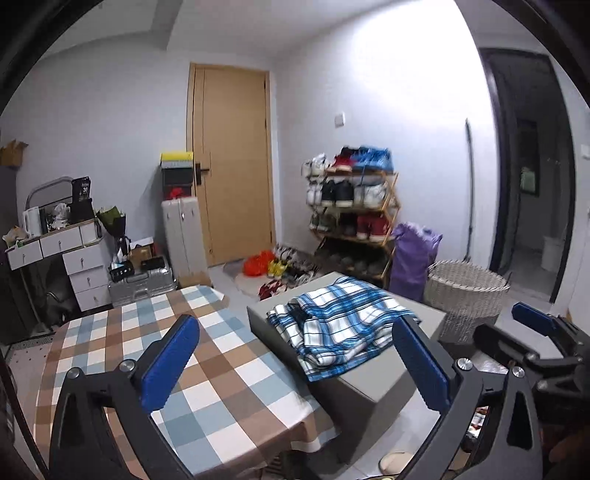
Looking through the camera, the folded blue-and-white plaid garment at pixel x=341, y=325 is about 17 inches away.
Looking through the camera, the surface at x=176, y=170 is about 56 inches away.
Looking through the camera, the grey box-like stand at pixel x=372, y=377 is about 13 inches away.
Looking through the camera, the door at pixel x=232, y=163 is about 79 inches away.
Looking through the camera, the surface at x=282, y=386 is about 15 inches away.
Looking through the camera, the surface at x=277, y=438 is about 11 inches away.
